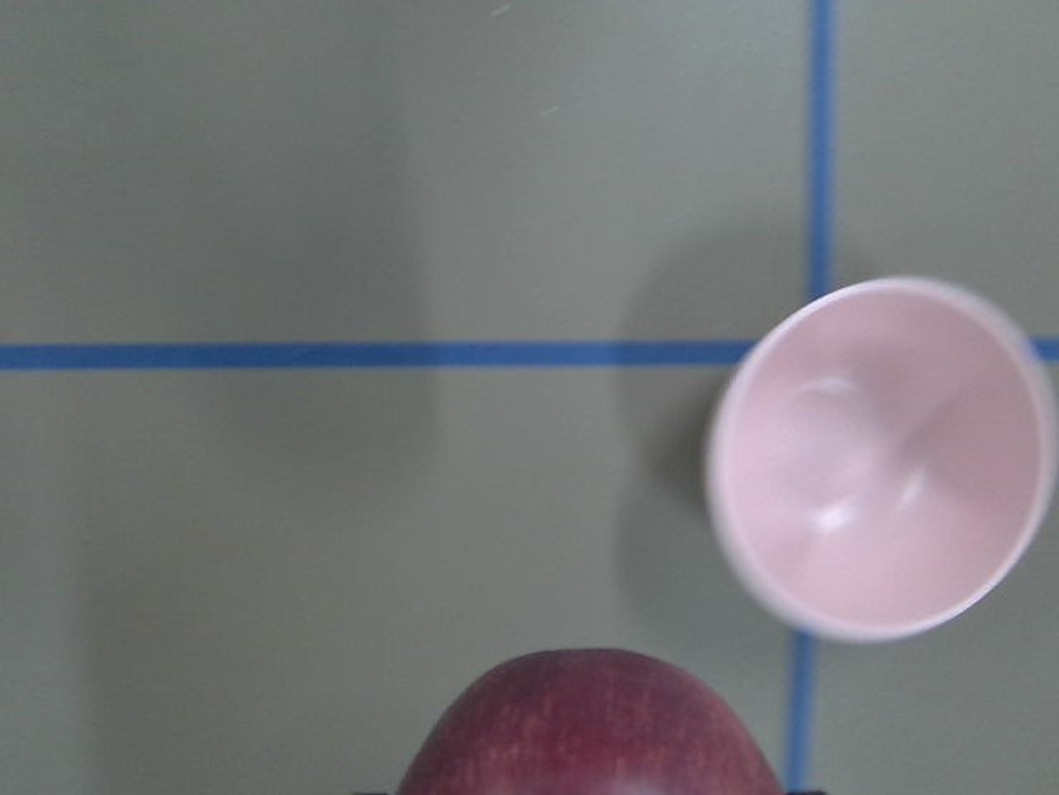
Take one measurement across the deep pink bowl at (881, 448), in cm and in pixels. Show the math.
Physical span: about 13.0 cm
Edges: (881, 280), (881, 640)
Span in pixels = 640 - 280 = 360 px
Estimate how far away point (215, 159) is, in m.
0.303
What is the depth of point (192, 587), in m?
0.313
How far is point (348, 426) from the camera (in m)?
0.312
